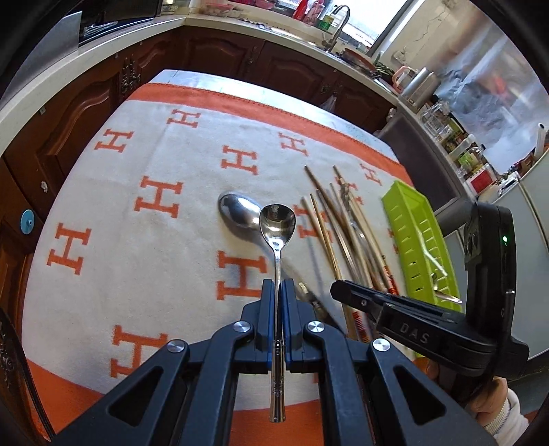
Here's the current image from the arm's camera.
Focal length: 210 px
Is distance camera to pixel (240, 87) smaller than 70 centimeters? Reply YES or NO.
YES
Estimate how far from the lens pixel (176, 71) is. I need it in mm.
The camera is separated from pixel (176, 71) by 334 millimeters.
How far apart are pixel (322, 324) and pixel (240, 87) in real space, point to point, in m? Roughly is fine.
Straight-line distance, pixel (322, 324) to pixel (240, 87): 0.47 meters.
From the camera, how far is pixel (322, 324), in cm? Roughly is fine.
Seen from the camera, pixel (322, 324) lies at a depth of 8 centimeters.
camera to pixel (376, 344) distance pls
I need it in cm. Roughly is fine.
The z-distance from the camera to pixel (376, 344) is 6 centimeters.
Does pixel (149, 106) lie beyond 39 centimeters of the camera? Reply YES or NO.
NO
